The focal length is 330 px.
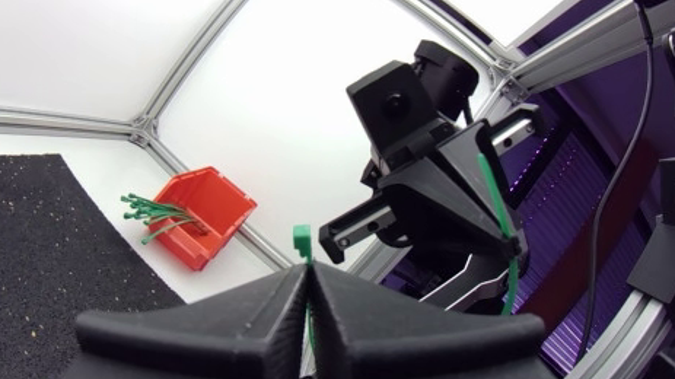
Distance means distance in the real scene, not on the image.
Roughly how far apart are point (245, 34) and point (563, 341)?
3835mm

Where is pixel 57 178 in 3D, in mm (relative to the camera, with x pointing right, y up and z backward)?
(-471, 15, -412)

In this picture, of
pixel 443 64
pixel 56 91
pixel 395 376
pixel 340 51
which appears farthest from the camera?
pixel 340 51

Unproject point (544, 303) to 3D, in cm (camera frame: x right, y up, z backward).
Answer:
(141.7, -77.6, -183.2)

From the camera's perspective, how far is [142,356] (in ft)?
0.12

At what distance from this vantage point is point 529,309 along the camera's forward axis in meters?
1.89

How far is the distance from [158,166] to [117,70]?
0.28 metres

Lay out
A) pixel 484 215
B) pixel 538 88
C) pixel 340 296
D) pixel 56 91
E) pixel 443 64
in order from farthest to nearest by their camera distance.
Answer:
pixel 538 88 → pixel 56 91 → pixel 443 64 → pixel 484 215 → pixel 340 296

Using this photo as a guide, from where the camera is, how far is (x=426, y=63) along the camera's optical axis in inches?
9.97

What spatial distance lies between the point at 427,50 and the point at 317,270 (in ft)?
0.72

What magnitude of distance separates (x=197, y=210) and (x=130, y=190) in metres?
0.17

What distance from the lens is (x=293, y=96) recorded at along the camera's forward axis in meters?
0.81

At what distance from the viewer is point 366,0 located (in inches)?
30.30

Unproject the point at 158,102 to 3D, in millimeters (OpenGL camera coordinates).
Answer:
(-498, 242, -804)

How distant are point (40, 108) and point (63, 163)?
163mm

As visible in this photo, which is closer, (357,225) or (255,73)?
(357,225)

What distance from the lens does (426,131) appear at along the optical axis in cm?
19.6

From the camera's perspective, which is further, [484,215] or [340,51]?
[340,51]

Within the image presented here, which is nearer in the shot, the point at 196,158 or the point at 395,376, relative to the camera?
the point at 395,376

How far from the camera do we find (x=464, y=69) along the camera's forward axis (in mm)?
245

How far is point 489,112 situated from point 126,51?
88.3 cm

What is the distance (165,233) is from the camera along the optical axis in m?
0.54

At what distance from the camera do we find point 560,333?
2642 mm
